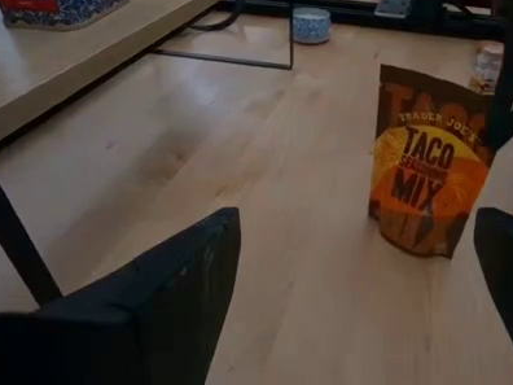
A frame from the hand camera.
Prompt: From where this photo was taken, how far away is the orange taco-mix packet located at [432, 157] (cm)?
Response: Around 24.3 centimeters

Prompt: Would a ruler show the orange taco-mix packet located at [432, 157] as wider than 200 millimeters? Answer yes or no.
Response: No

